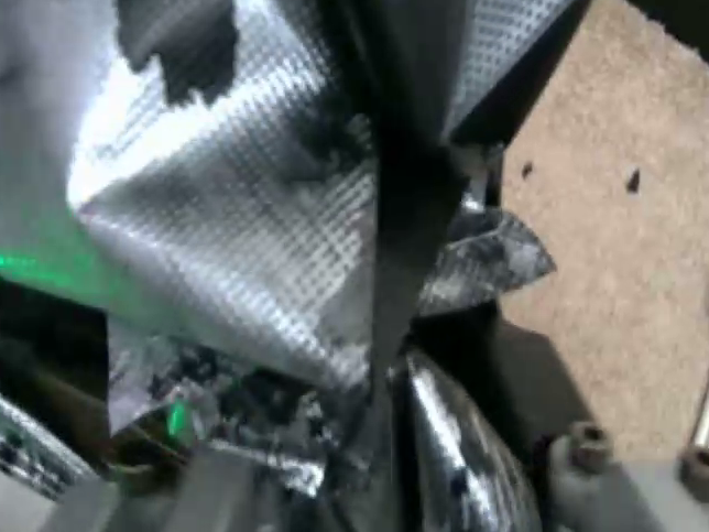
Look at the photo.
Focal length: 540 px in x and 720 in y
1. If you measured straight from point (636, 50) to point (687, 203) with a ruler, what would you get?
13.2 centimetres
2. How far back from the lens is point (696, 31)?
53.7 centimetres
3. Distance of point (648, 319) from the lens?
41.9 centimetres
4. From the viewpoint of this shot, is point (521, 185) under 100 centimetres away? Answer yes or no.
yes
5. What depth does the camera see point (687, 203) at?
47.3 centimetres
